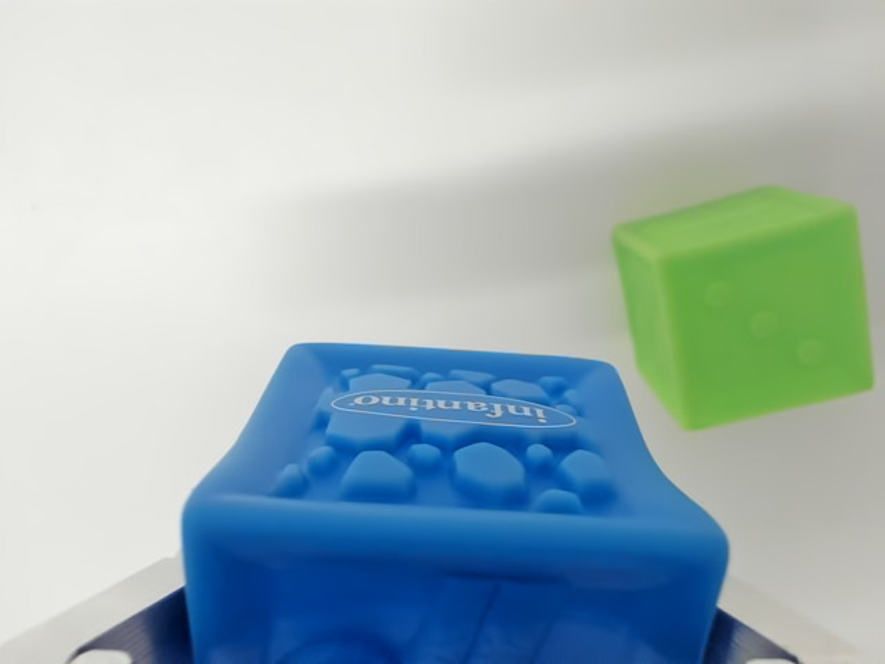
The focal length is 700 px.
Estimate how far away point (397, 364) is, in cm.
10.6
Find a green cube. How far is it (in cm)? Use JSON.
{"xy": [744, 282], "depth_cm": 18.6}
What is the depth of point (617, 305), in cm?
24.2
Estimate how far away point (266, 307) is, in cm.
24.4
